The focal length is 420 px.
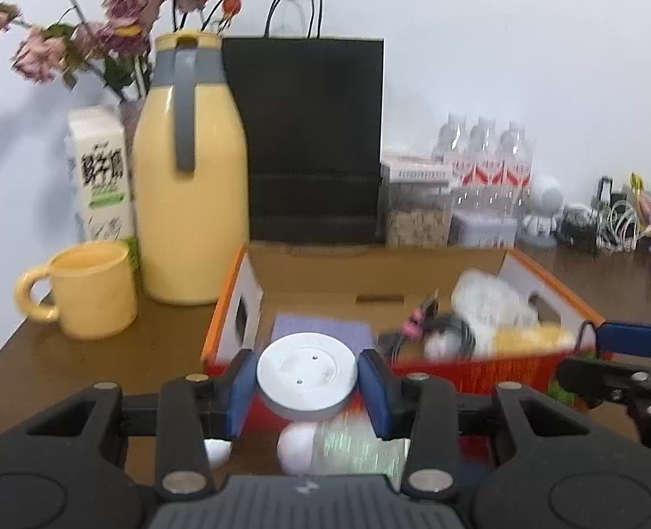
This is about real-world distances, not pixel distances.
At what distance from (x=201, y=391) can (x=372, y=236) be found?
0.55 meters

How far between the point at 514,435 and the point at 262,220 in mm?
558

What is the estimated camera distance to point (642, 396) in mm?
137

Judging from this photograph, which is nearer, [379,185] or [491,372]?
[491,372]

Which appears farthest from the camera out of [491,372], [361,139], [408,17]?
[408,17]

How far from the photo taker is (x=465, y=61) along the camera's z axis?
2.183 feet

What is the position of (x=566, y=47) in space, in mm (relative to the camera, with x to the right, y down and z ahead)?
(497, -437, 672)

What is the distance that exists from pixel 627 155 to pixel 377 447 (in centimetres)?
94.5

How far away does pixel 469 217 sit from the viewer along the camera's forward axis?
0.66m

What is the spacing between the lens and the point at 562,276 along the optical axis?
0.60 m

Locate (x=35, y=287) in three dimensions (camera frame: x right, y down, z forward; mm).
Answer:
(-578, 49, 697)

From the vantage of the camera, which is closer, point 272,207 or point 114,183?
point 114,183

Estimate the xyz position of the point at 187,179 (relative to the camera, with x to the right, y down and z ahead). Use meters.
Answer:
(-0.145, -0.090, 0.422)

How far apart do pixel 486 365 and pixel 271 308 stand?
0.27m

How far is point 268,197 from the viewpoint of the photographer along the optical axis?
59.6cm

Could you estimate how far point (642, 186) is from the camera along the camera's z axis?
0.77 metres

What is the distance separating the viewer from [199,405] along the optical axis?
0.09 m

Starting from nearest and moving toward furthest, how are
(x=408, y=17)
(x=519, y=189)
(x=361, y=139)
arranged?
1. (x=361, y=139)
2. (x=408, y=17)
3. (x=519, y=189)

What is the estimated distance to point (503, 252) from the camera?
0.49 metres

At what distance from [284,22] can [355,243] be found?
380 millimetres

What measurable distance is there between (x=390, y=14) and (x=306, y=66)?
220mm

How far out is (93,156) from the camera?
0.48m

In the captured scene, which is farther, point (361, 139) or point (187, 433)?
point (361, 139)
